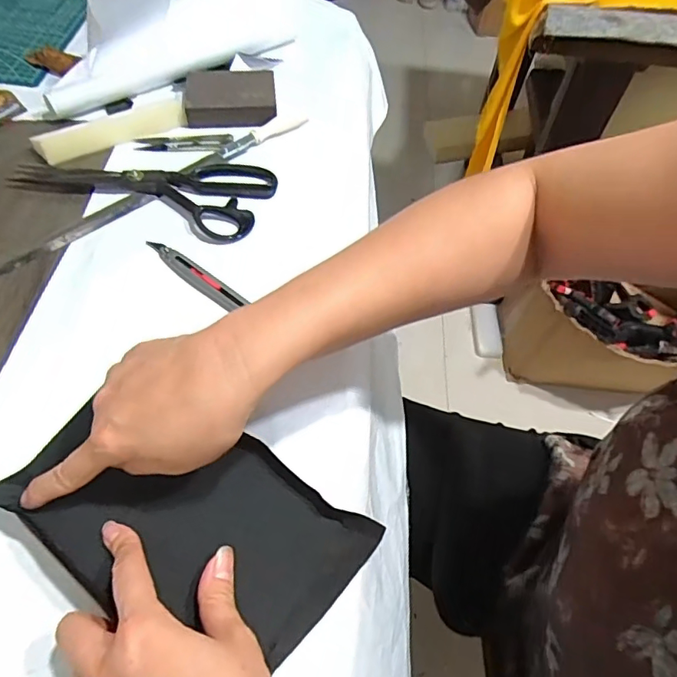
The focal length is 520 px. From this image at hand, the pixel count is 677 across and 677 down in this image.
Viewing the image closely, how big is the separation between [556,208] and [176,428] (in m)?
0.25

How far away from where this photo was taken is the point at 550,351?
1160 millimetres

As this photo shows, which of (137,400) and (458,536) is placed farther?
(458,536)

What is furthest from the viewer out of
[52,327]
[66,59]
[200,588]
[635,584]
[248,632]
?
[66,59]

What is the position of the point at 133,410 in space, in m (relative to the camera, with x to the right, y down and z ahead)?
(-0.112, 0.039, 0.285)

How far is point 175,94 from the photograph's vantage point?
0.61m

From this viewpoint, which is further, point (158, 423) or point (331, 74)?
point (331, 74)

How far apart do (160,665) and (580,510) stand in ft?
0.69

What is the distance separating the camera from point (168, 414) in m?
0.28

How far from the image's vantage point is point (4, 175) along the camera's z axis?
0.52 metres

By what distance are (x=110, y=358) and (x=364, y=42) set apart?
545 millimetres

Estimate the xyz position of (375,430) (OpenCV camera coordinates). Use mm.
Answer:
(30, 75, 427)

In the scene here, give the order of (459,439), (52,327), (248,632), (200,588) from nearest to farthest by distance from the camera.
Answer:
(248,632)
(200,588)
(52,327)
(459,439)

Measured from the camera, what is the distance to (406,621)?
1.215 ft

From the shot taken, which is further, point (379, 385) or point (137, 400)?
point (379, 385)

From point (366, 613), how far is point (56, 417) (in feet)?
0.85

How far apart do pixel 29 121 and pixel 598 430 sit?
1.24 m

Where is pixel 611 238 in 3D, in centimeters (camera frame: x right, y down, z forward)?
(14.6, -5.4, 28.2)

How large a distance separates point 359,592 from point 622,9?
0.86 metres

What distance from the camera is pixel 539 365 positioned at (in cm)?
119.4

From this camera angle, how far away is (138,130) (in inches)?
22.34

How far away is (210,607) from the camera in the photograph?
0.936 feet

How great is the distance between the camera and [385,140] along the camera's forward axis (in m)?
1.99
